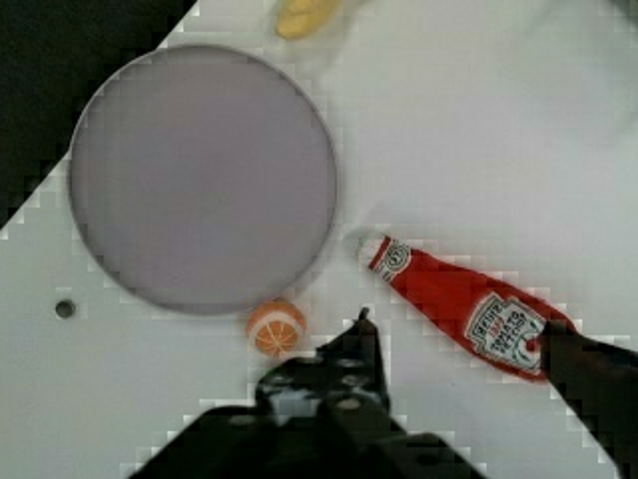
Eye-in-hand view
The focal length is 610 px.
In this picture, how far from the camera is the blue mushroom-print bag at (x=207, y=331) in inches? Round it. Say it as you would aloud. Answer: blue mushroom-print bag not visible
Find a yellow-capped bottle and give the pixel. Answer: not in view
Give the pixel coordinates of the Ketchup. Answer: (x=455, y=300)
